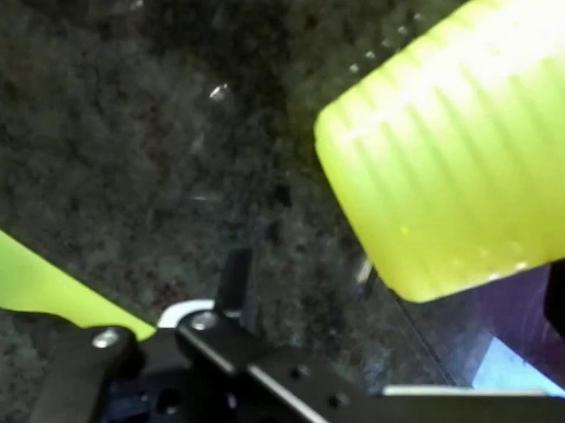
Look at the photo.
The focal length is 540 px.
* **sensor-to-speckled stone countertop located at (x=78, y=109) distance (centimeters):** 16
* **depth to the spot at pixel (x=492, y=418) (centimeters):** 9
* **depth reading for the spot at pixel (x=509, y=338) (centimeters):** 20
